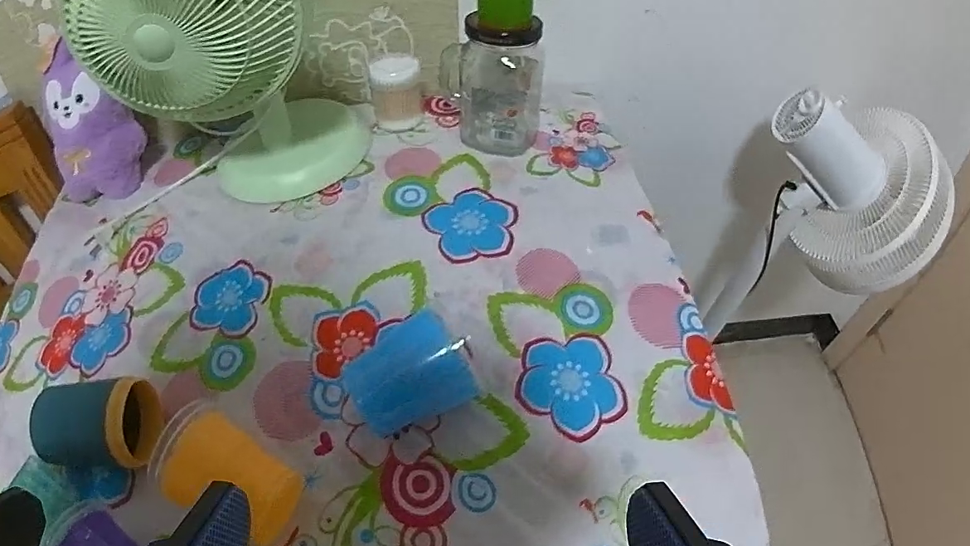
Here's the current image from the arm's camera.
Is the orange cup near (230,466) down or up from the blue cup near (413,375), going by the image?
Answer:
down
how far and which way, in camera directions (left/right, up/down, forward/back), is the teal cup near (94,425) from the orange cup near (230,466)? Answer in cm. Use signs: + is right and down and forward.
Answer:
-12.0, -1.5, +2.1
In terms of the image's left and right, which way does the blue cup near (413,375) go to reach the teal cup near (94,425)?
Answer:
left
Is the width of the blue cup near (413,375) too great for fingers that open to 20 cm?
Answer:
no
